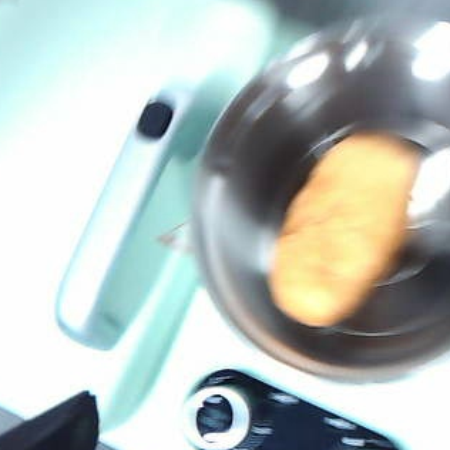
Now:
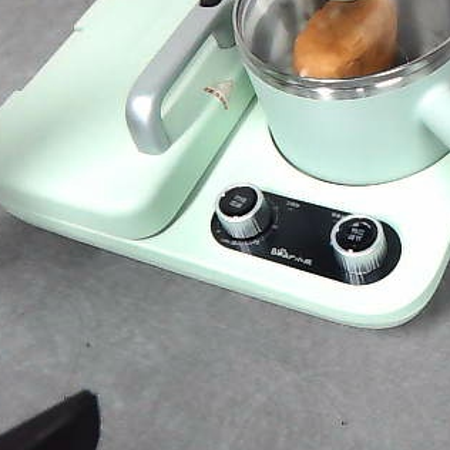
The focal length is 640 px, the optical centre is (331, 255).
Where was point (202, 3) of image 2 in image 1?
[142, 127]
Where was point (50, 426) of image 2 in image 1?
on the gripper
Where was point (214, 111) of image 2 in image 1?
[174, 269]
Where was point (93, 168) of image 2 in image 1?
[24, 359]
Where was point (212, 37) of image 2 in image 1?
[161, 169]
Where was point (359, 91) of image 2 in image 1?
[368, 381]
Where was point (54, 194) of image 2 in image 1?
out of view
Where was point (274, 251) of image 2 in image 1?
out of view
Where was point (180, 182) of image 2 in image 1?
[138, 372]
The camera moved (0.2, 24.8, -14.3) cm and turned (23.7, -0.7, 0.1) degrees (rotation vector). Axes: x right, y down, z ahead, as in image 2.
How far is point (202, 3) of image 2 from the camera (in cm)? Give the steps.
Match in image 1: (142, 127)
Lens distortion: small
Corrected for the turn = (142, 127) rotated by (-23.7, 0.7, -0.1) degrees = (150, 396)
Parallax in y = 396 − 3 = 393 px
Pixels from centre = 396 − 255 = 141 px
Depth = (focal length × move down − pixels from centre × move ahead) ÷ parallax = (640 × 24.8 − 141 × (-14.3)) ÷ 393 = (15872 − (-2016.3)) ÷ 393 = 17888.3 ÷ 393 = 45.5 cm
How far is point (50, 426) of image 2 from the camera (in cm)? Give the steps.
Match in image 1: it moves with the camera, so can't triangulate
Estimated depth ≈ 10.5 cm
